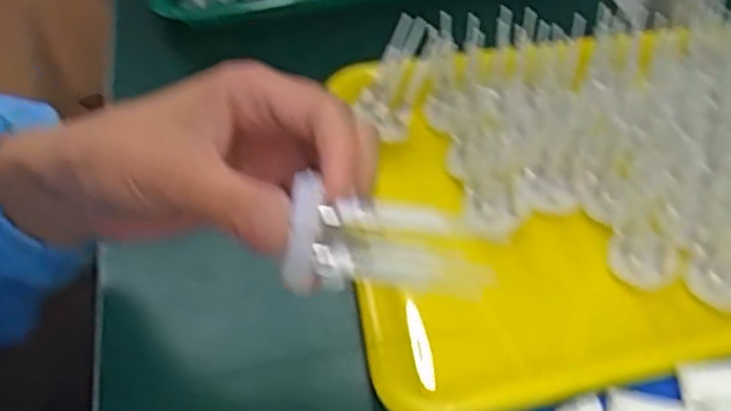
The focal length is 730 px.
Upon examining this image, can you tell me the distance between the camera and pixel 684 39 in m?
0.468

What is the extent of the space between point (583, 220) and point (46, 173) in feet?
0.898

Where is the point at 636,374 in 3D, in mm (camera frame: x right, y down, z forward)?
(127, 80, 329)

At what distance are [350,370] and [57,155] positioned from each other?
0.172m

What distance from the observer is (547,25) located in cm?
42.9

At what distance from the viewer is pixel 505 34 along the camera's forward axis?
441 mm

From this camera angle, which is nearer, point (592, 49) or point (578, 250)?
point (578, 250)

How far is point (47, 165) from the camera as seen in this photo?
0.975 feet

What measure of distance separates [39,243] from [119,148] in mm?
78

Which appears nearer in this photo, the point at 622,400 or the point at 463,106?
the point at 622,400

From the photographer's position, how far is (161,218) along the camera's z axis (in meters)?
0.282

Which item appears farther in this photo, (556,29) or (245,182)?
(556,29)

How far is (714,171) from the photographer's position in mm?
407

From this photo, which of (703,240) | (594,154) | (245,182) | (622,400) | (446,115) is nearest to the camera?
(245,182)

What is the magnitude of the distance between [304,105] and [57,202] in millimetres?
107

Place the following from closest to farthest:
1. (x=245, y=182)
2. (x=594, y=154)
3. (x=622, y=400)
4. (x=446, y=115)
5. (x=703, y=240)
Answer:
(x=245, y=182), (x=622, y=400), (x=703, y=240), (x=594, y=154), (x=446, y=115)

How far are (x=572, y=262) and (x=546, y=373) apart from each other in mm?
90

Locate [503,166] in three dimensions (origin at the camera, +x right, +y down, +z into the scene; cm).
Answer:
(8.4, -2.4, 43.6)

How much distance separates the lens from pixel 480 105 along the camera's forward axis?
46.9 centimetres

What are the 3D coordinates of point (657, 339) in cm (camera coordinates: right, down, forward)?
(14.4, 6.7, 34.5)

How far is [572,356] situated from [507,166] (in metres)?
0.134

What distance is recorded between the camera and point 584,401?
313 millimetres

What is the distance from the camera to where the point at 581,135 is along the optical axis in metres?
0.439
